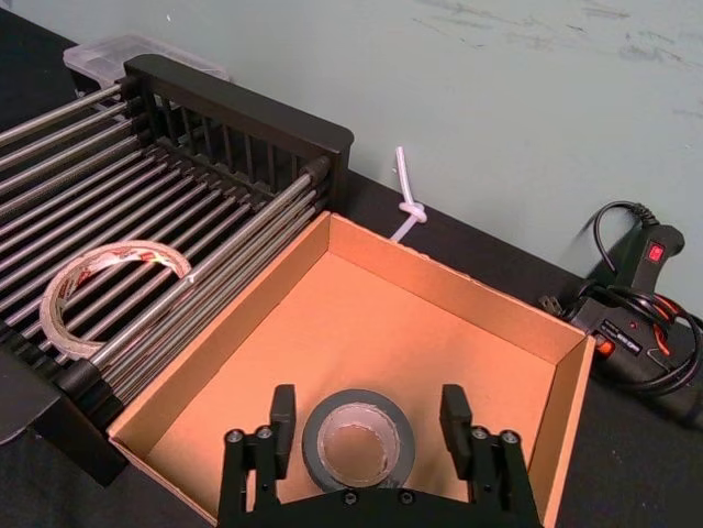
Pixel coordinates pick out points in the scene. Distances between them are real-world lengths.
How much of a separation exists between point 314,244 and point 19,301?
0.20 meters

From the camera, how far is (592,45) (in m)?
0.26

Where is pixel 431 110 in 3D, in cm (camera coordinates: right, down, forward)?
(6.2, -12.9, 34.7)

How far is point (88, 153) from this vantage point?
368 mm

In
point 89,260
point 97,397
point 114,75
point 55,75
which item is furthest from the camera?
point 55,75

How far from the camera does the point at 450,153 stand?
0.36 m

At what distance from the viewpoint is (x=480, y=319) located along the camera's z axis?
0.31m

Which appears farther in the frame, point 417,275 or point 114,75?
point 114,75

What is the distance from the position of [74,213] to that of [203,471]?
243 millimetres

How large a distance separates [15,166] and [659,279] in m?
0.51

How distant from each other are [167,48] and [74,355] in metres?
0.37

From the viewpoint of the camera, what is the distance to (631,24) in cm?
24.7

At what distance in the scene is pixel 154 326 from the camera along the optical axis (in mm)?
214

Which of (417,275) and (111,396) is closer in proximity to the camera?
(111,396)

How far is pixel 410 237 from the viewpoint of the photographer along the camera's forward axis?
36.9 centimetres

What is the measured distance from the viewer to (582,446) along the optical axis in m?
0.26

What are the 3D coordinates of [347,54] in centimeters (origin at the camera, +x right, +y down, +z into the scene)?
(-0.6, -18.1, 36.0)

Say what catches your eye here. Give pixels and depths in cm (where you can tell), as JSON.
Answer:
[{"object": "white tape", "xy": [121, 250], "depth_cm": 30.7}, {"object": "white knotted cord", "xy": [408, 204]}, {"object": "brown box", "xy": [439, 293], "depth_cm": 31.2}, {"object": "silver tape", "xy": [357, 397], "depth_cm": 24.0}]
